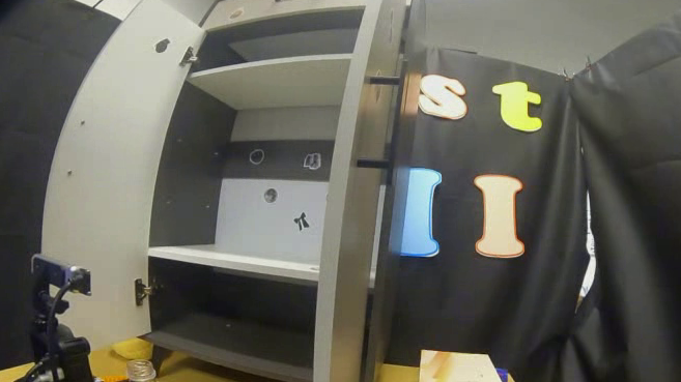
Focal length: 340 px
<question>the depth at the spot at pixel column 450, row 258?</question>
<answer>90.4 centimeters</answer>
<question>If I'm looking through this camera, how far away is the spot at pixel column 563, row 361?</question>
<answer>71.9 centimeters</answer>
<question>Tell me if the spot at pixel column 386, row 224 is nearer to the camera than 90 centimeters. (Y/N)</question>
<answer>Y</answer>
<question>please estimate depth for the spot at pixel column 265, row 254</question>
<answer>81.2 centimeters</answer>
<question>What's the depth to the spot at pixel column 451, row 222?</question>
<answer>93.4 centimeters</answer>
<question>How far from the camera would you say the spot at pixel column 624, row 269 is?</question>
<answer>63.0 centimeters</answer>
